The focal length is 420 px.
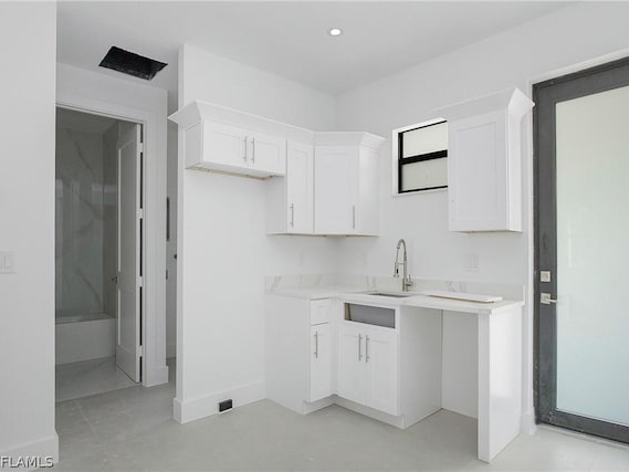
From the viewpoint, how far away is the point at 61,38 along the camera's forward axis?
3.08m

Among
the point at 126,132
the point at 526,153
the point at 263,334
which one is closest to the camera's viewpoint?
the point at 526,153

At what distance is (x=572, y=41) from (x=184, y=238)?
294cm

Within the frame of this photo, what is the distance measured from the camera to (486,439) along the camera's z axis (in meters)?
2.38

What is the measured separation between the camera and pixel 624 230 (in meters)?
2.48

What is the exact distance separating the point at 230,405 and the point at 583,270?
2.70m

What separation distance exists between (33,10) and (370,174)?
257 centimetres

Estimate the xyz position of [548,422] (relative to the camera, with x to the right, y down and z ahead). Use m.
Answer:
(1.59, 1.27, 2.77)

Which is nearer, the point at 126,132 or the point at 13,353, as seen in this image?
the point at 13,353

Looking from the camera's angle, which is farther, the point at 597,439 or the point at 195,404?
the point at 195,404

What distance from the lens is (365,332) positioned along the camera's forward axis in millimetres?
3055

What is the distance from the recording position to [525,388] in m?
2.78

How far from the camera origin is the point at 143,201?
13.2 ft

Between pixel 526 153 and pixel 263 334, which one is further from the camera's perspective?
pixel 263 334

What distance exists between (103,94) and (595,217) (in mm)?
3980

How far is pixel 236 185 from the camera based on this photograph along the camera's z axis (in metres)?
3.43

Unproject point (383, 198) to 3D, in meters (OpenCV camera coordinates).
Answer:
(0.62, -0.34, 3.74)

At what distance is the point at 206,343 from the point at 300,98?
2.36m

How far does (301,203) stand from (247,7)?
1.48 meters

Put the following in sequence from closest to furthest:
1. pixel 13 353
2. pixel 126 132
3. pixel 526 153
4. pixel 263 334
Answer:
pixel 13 353, pixel 526 153, pixel 263 334, pixel 126 132

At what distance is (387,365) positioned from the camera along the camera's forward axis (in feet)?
9.52

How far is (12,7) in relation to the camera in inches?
94.6

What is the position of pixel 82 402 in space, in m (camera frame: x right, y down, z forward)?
(-1.87, 1.34, 3.41)
